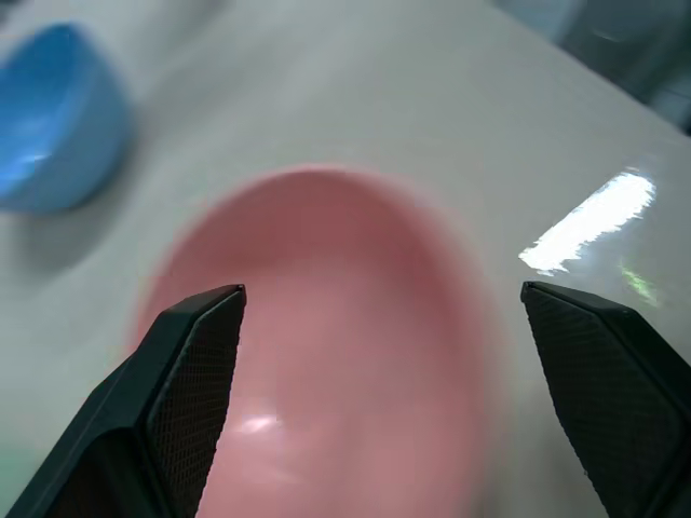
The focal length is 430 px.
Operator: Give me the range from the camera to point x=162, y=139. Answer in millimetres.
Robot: 260
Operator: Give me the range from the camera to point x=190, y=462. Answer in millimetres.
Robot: 69
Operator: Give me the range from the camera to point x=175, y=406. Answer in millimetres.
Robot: 64
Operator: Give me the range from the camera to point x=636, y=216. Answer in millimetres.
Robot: 143
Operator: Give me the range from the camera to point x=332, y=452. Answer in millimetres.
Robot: 154
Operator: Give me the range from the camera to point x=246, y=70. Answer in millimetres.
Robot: 248
